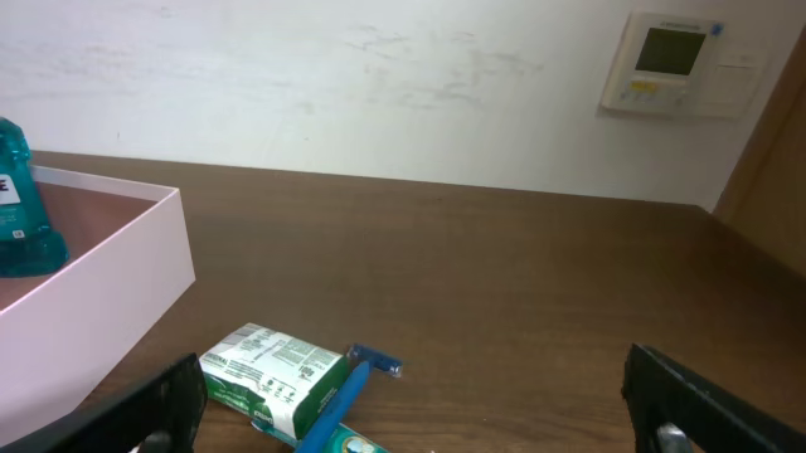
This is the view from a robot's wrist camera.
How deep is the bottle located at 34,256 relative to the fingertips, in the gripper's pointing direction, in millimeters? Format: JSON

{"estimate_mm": 225}

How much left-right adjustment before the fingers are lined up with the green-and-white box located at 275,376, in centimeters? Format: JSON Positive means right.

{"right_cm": -7.6}

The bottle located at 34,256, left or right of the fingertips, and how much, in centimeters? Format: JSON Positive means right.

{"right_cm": -30.9}

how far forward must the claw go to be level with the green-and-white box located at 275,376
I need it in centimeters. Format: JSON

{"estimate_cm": 11.4}

